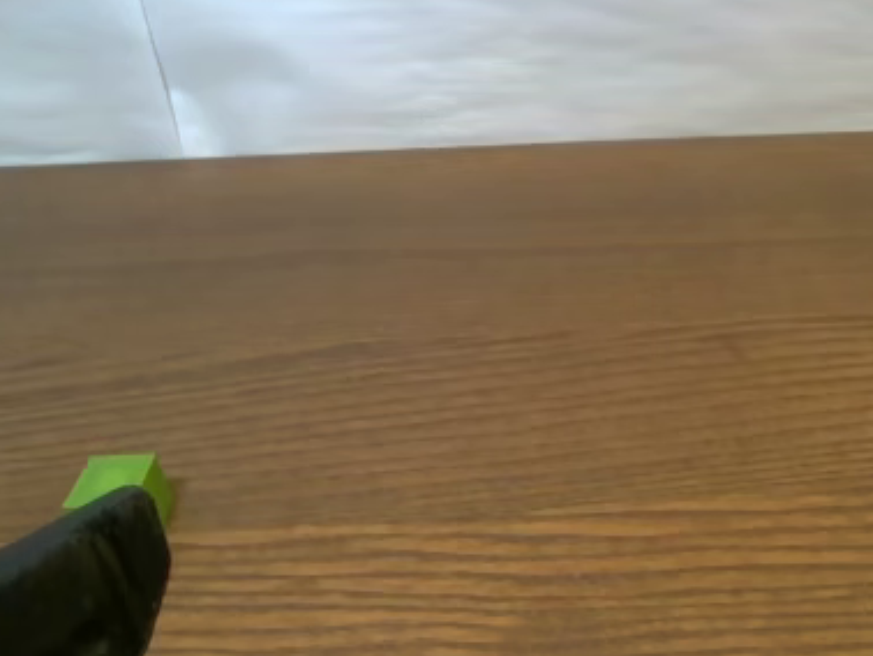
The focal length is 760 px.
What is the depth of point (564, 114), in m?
0.625
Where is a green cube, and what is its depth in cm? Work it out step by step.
Pixel: (112, 470)
Edge pixels: (83, 475), (171, 491)
Size in the image = √((171 − 83)² + (491 − 475)²) = 89 px
True size ≈ 3.4 cm
Distance from the camera = focal length × true size ÷ size in the image = 760 × 3.4 ÷ 89 = 29.0 cm
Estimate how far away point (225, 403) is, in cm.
37.4
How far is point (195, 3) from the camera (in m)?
0.558
